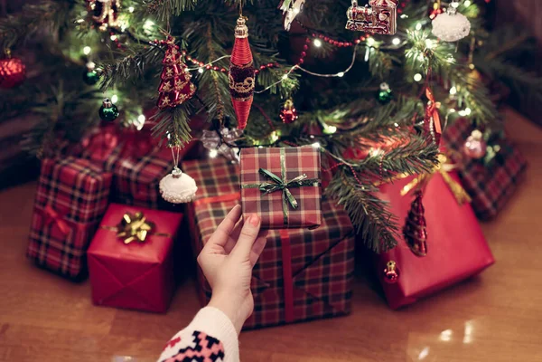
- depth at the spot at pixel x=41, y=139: 167.0 centimetres.
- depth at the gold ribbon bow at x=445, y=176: 166.5 centimetres.
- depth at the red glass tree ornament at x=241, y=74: 128.6 centimetres.
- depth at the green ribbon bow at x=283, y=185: 132.3 centimetres.
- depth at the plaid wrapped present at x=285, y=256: 150.2 centimetres.
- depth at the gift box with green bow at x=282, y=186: 132.2 centimetres.
